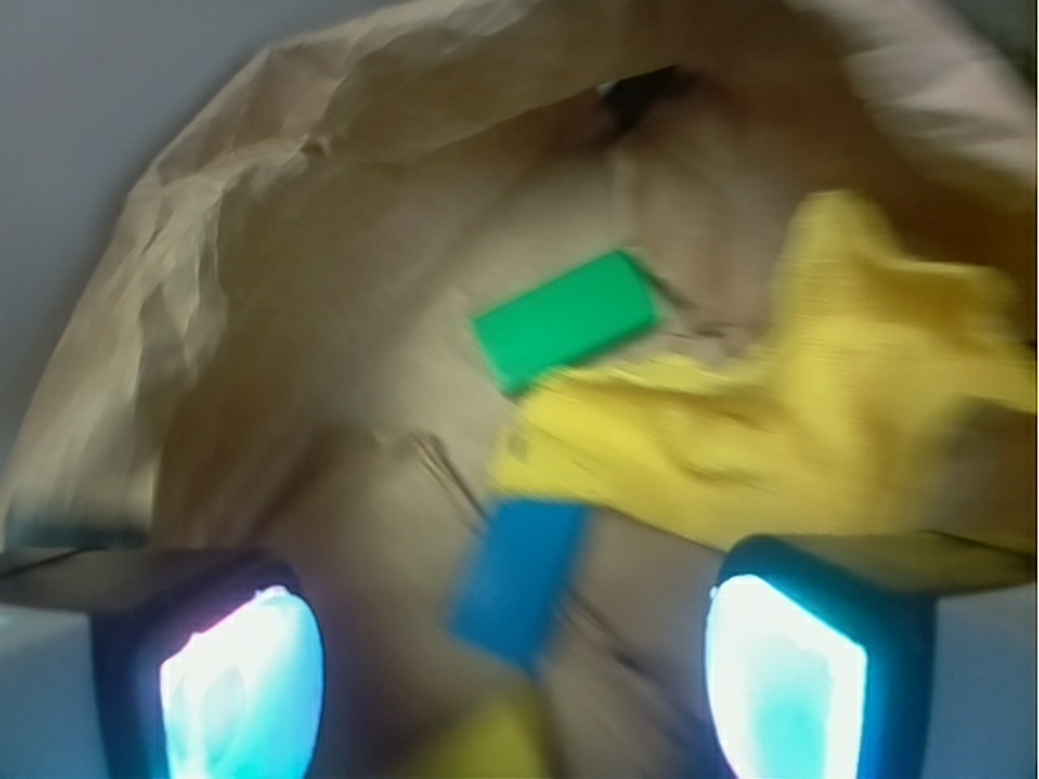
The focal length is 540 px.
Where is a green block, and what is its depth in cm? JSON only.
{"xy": [567, 318], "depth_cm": 18.1}
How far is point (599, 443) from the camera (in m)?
0.18
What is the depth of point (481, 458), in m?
0.19
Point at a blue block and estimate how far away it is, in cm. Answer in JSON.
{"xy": [520, 581], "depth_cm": 15.9}
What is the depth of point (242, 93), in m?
0.11
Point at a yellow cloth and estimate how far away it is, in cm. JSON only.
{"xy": [812, 422], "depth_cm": 16.9}
